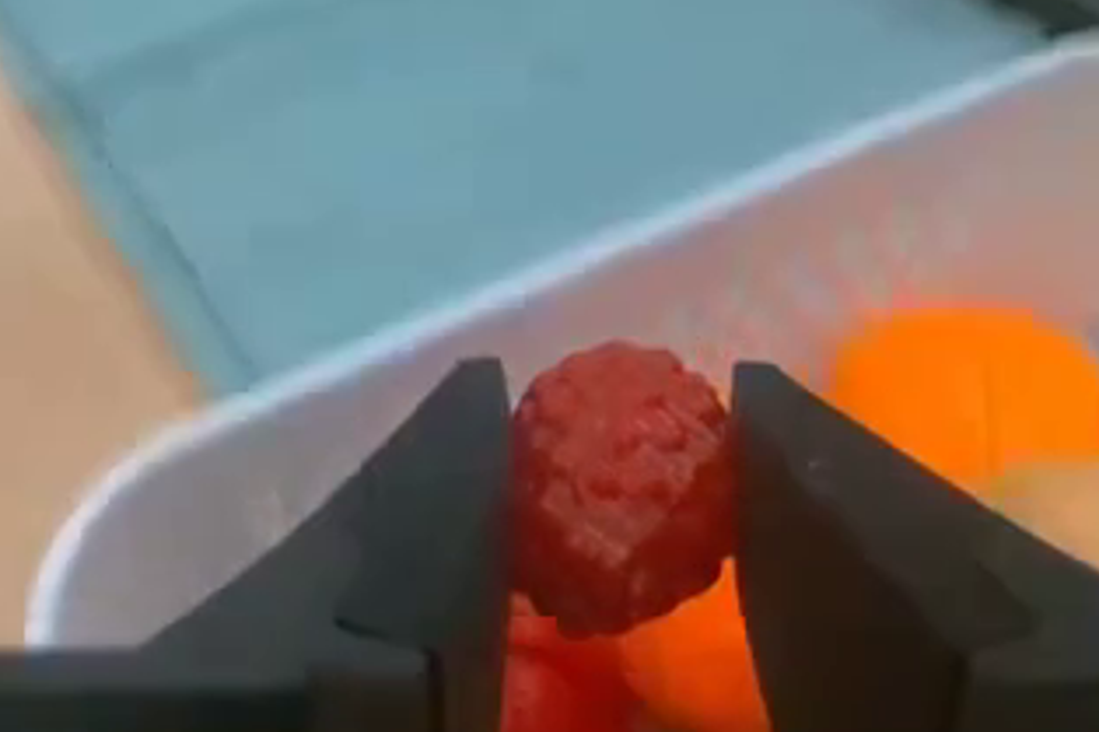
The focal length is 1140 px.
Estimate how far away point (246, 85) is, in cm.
28.9
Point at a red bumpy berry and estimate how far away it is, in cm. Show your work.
Position in the image: (624, 478)
Endpoints: (621, 344), (621, 628)
Apparent size = 628 - 344 = 284 px
Physical size ≈ 2.5 cm
Depth = focal length · physical size / apparent size = 1140 · 2.5 / 284 = 10.0 cm
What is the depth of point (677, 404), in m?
0.101
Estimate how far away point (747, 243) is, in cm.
17.4
